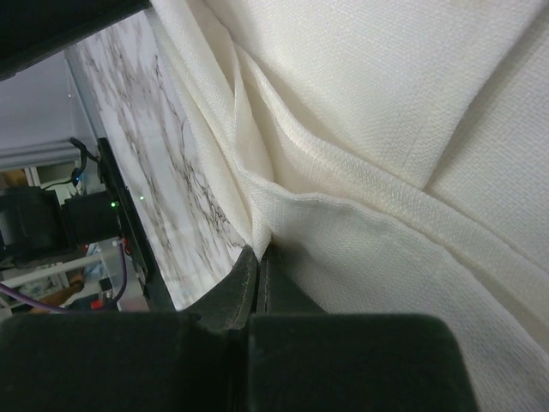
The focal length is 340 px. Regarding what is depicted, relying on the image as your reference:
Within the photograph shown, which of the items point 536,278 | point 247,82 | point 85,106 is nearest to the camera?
point 536,278

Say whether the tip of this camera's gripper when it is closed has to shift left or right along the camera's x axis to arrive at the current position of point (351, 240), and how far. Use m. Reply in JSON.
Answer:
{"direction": "right", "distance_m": 0.029}

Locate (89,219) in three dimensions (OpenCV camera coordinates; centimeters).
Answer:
(-22.8, 1.4, 40.6)

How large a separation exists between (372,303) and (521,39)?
78mm

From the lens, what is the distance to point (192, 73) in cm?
13.0

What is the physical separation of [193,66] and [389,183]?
86 mm

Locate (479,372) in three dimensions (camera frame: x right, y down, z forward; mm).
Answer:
(50, 41, 82)

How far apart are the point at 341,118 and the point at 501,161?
0.04 meters

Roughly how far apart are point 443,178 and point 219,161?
88 mm

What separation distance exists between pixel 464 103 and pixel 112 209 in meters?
0.43

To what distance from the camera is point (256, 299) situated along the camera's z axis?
0.09 meters

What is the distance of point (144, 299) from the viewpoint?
0.50 meters

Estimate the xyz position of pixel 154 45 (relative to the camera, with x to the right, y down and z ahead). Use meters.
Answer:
(-0.082, -0.109, 0.223)

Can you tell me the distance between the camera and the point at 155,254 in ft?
1.24

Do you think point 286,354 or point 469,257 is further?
point 469,257

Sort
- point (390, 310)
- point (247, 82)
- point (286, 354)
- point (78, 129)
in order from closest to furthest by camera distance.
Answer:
1. point (286, 354)
2. point (390, 310)
3. point (247, 82)
4. point (78, 129)

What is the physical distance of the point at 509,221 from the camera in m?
0.08

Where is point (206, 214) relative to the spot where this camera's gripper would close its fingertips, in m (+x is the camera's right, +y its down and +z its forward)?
(-0.041, -0.015, 0.075)

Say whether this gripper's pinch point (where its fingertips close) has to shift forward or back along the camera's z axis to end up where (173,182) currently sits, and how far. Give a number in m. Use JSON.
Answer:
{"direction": "forward", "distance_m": 0.114}

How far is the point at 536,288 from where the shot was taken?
0.244ft

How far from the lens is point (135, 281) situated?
20.56 inches

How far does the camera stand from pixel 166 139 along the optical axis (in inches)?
9.86

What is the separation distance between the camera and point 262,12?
119 mm

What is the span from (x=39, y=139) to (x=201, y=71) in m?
0.70

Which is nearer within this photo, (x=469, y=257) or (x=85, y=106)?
(x=469, y=257)

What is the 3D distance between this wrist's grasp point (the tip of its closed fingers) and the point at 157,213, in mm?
208
